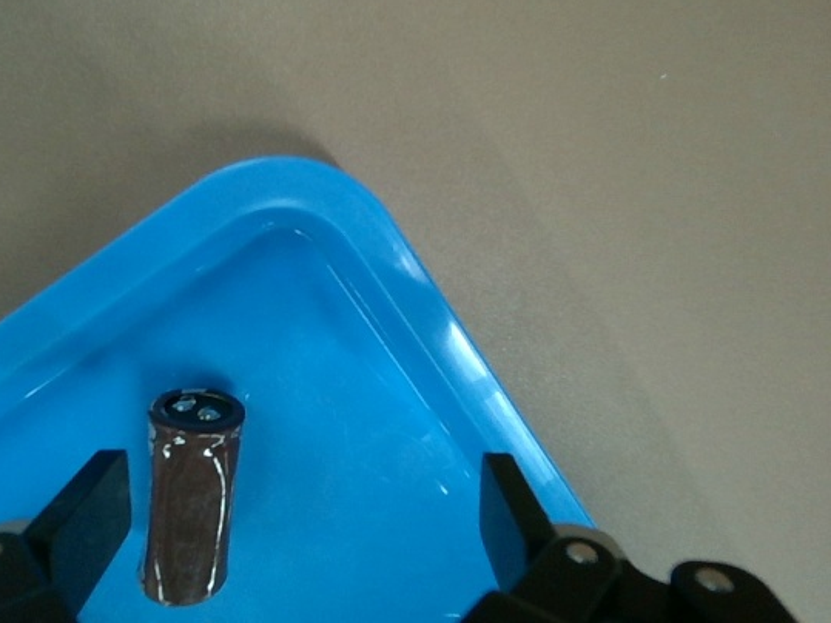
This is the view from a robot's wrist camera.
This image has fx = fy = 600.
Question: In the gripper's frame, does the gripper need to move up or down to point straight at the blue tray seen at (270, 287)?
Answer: up

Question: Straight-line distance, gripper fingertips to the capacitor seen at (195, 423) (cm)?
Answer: 3.9

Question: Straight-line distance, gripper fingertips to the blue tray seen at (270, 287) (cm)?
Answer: 6.2

